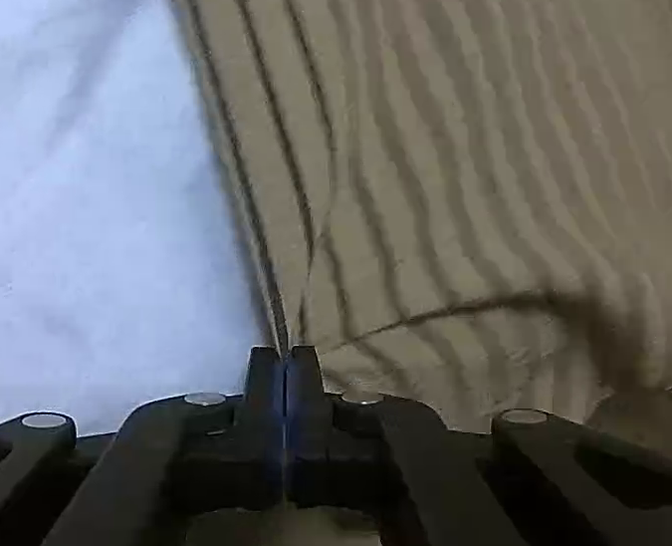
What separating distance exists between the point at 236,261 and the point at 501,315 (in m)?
0.07

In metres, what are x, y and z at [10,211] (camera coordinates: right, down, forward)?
(-0.076, -0.013, 0.163)

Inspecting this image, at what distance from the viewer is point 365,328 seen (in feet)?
0.58

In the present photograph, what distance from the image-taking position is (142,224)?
173 millimetres

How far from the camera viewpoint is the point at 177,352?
175 mm

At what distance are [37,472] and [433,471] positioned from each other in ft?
0.15

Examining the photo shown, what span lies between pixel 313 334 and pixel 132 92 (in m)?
0.07

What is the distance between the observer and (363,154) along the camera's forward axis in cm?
17.9

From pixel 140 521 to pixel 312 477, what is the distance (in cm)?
3.1

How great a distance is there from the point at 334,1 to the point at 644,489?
14.4cm

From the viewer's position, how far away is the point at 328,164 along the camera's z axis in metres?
0.18

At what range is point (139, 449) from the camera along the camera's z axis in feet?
0.29

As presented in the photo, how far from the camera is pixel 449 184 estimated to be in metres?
0.18

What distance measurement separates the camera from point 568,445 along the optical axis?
8.9 centimetres

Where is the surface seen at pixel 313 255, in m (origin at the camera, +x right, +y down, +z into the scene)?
(-0.005, -0.004, 0.174)

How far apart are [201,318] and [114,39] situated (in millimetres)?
72

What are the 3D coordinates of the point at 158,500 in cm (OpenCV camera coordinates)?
(-1.9, 2.6, 7.9)

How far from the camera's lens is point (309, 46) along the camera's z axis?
0.18 meters
